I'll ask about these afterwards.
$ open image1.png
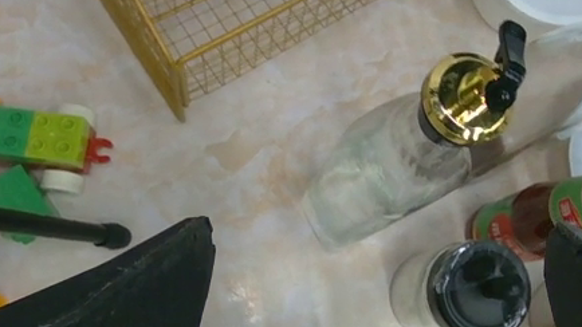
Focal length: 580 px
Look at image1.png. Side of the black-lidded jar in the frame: right.
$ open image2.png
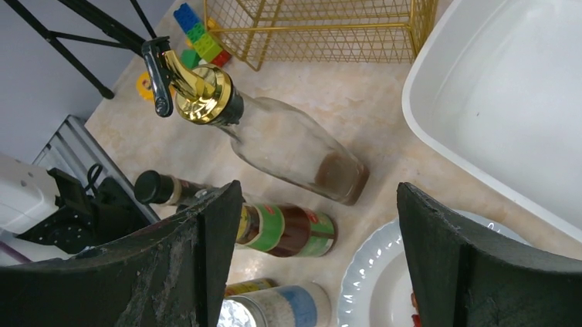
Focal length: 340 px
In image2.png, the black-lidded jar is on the left.
